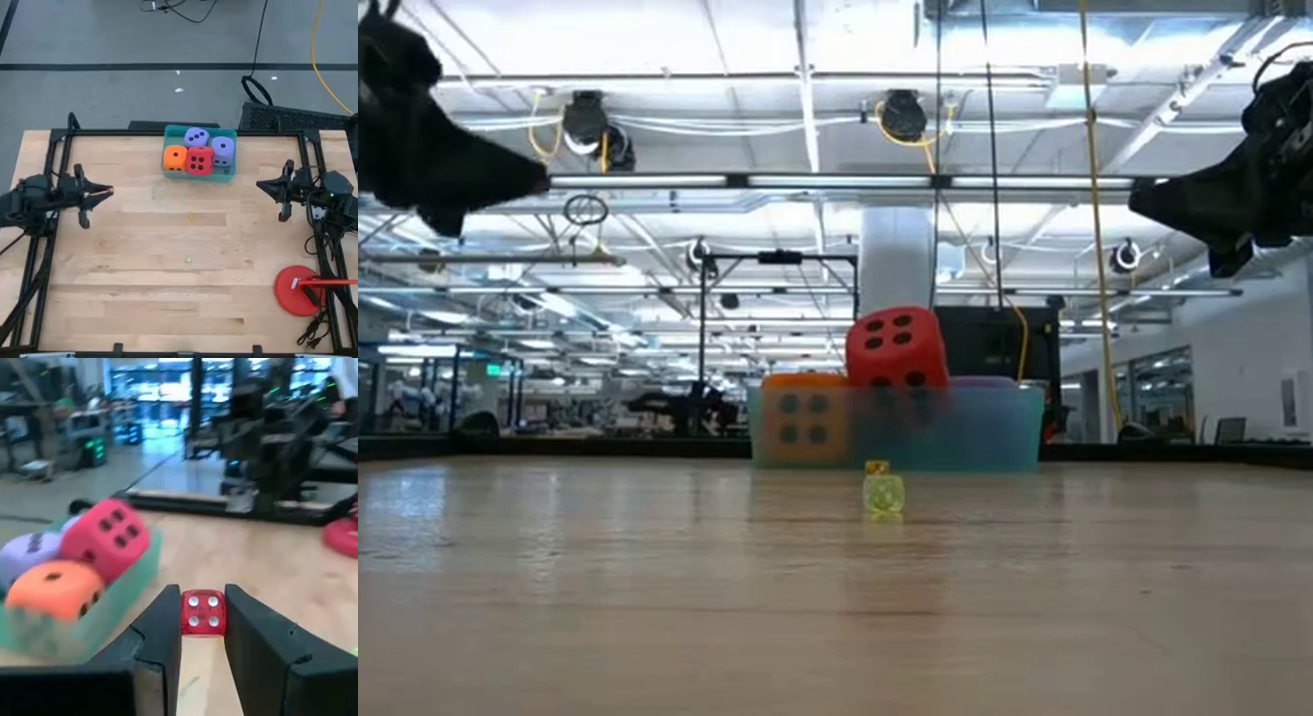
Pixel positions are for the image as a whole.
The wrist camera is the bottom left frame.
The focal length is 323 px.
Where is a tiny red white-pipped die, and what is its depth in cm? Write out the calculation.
Pixel: (201, 611)
Edges: (203, 589), (203, 635)
Span in pixels = 635 - 589 = 46 px
True span ≈ 1.4 cm
Distance from the camera = focal length · true span / span in pixels = 323 · 1.4 / 46 = 9.8 cm
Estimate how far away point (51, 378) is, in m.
4.120
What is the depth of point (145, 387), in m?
5.020
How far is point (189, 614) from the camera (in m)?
0.096
